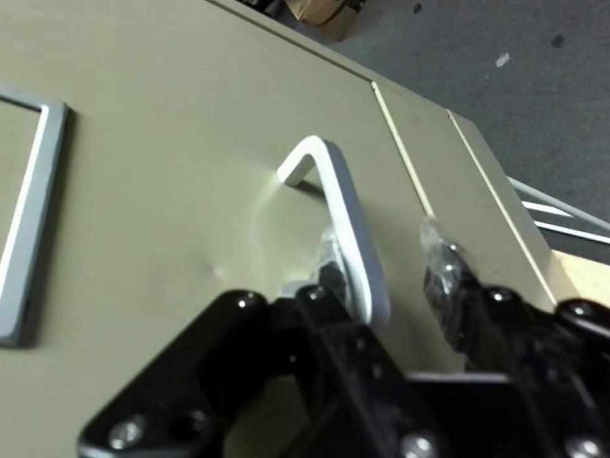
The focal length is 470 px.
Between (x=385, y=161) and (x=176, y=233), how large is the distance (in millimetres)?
160

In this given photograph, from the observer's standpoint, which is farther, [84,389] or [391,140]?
[391,140]

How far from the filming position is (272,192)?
0.653 feet

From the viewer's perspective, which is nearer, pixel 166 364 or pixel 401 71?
pixel 166 364

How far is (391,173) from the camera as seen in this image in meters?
0.27

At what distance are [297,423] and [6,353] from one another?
7.6 cm

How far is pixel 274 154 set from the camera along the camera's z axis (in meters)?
0.22

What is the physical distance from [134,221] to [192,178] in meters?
0.03

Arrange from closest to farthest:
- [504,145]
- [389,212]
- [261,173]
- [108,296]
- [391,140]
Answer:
[108,296], [261,173], [389,212], [391,140], [504,145]

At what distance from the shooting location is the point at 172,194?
0.16m

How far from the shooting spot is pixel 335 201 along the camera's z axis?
16.6cm

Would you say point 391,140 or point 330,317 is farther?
point 391,140

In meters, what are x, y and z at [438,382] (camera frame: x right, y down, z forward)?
(0.027, 0.031, 0.096)

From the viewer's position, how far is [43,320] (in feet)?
0.37

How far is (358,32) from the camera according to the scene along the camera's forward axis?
7.849 feet

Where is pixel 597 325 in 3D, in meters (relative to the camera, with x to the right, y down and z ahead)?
(0.070, 0.023, 0.115)

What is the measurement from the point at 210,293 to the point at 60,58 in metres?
0.11

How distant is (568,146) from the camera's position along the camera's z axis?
4.435ft

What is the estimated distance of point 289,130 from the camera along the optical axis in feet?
0.78

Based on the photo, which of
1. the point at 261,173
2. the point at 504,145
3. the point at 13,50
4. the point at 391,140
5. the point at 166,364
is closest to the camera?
the point at 166,364

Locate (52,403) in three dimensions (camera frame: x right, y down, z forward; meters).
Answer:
(-0.057, 0.039, 0.104)
